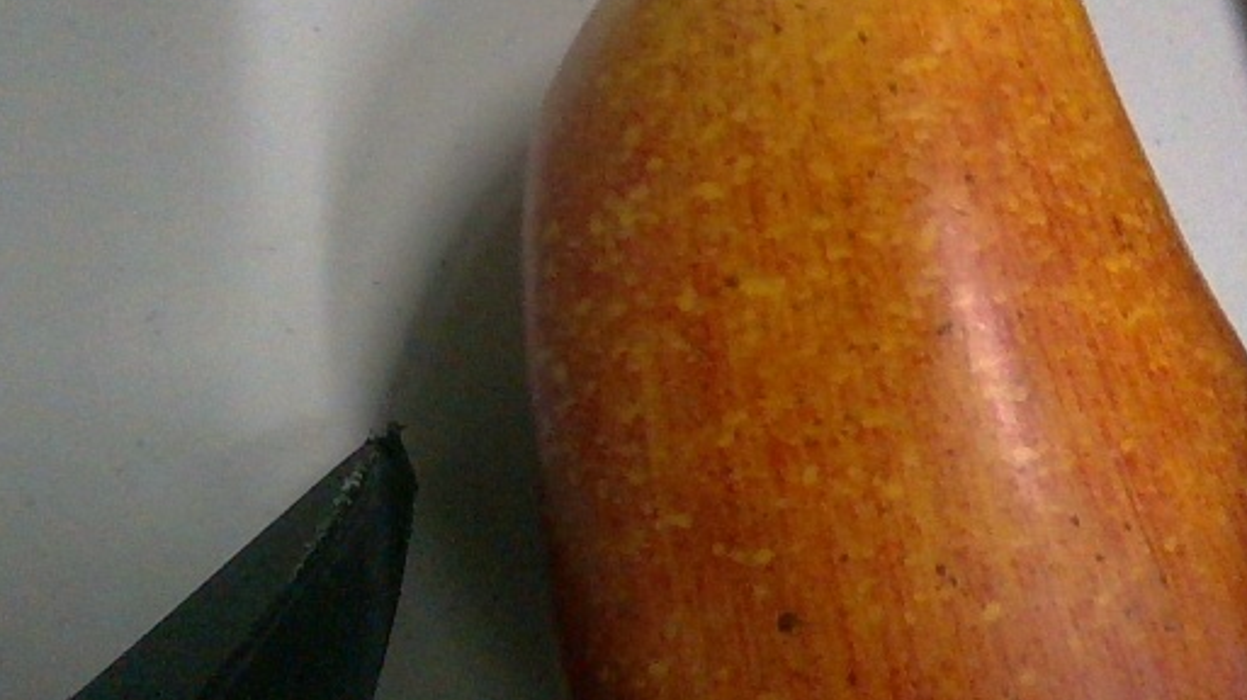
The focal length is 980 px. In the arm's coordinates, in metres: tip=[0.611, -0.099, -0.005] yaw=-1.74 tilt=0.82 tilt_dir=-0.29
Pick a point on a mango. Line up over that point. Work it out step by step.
Mango: at (941, 382)
Where the gripper would land: (805, 475)
Gap right in the picture ≈ 0.000 m
Gap up in the picture ≈ 0.003 m
Picture right, in the arm's axes = (cos(yaw), sin(yaw)) = (cos(-1.74), sin(-1.74)) = (-0.168, -0.986)
Picture up, in the arm's axes = (-sin(yaw), cos(yaw)) = (0.986, -0.168)
Move = gap right × picture right + gap up × picture up = 0.000 × (-0.168, -0.986) + 0.003 × (0.986, -0.168) = (0.003, -0.001) m
Goal = tip + move = (0.611, -0.099) + (0.003, -0.001) = (0.614, -0.100) m
Length of the move = √(0.003² + (-0.001)²) = 0.003 m
Lined up before moving (within 0.02 m)? 0.003 < 0.02, so yes
